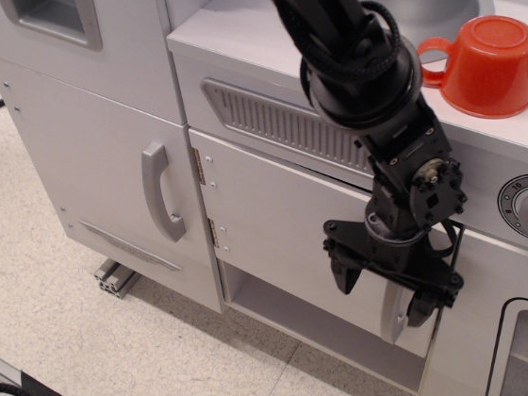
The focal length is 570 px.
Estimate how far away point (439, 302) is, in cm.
39.8
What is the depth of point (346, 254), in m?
0.41
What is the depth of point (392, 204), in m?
0.33
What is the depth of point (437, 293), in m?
0.39
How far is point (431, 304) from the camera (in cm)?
38.9
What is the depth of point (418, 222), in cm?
32.7
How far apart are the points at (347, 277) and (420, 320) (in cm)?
6.0
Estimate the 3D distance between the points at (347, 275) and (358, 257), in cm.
1.9
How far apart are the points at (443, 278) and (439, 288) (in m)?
0.01
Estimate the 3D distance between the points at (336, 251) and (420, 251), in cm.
6.0
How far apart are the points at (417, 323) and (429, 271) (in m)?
0.06
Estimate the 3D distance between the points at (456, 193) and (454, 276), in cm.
7.8
